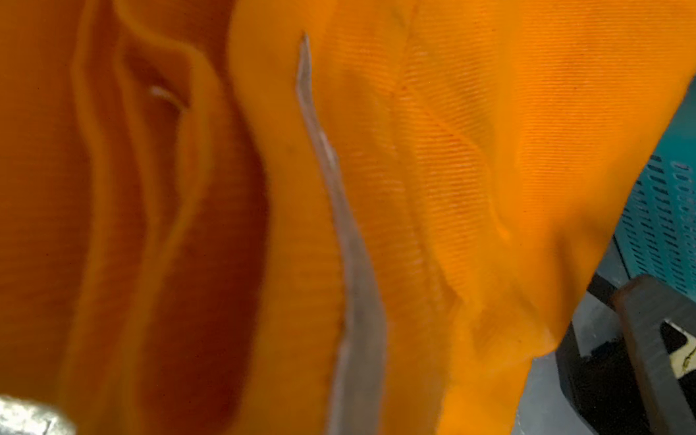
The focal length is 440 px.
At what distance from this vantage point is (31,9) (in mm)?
74

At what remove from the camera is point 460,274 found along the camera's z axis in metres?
0.15

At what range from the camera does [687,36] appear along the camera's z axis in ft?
0.62

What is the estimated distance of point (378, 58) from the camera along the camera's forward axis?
11.2cm

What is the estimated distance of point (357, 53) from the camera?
10.5 cm

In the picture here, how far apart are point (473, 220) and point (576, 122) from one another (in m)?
0.08

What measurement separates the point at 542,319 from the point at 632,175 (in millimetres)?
77

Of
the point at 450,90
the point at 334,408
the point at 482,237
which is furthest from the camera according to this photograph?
the point at 482,237

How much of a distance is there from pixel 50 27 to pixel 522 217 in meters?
0.18

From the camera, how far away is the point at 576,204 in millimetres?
205

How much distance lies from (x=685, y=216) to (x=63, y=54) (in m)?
0.31

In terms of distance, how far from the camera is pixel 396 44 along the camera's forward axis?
11.7 cm

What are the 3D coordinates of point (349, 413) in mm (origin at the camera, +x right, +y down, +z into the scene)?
(0, 27, 69)

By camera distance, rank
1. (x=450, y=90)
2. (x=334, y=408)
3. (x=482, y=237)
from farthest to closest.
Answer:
(x=482, y=237), (x=450, y=90), (x=334, y=408)

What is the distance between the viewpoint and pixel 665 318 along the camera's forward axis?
16.8 cm

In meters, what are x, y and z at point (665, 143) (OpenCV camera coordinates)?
(0.165, -0.038, 0.243)

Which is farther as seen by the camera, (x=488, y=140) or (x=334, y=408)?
(x=488, y=140)

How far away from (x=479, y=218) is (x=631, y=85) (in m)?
0.10

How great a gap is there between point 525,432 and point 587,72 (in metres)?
0.26

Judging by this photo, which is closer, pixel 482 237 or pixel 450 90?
pixel 450 90

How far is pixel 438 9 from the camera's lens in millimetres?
129

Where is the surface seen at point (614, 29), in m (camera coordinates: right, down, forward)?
(0.107, -0.072, 0.181)
